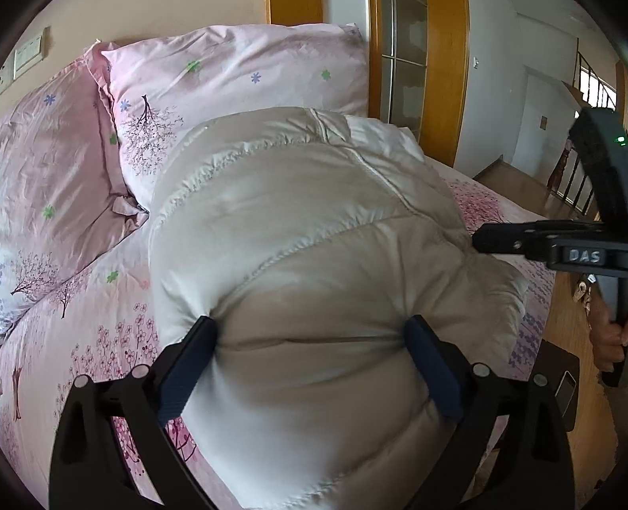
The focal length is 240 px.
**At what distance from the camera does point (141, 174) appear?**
30.9 cm.

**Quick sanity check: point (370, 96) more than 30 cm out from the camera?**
Yes.

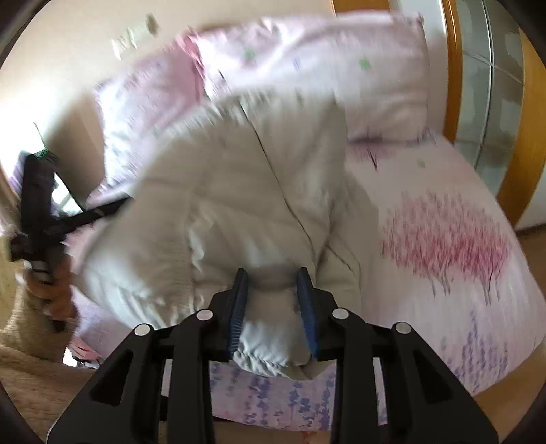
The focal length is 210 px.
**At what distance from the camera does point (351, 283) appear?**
12.7 cm.

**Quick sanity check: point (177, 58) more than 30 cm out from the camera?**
Yes.

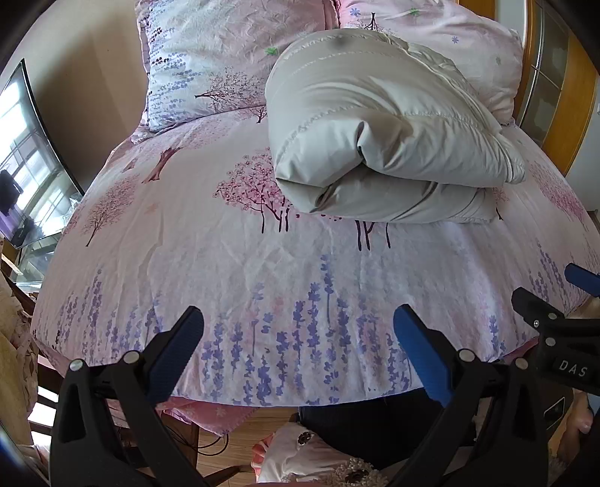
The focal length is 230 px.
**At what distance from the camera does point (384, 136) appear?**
11.2 cm.

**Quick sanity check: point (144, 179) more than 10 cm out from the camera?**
Yes.

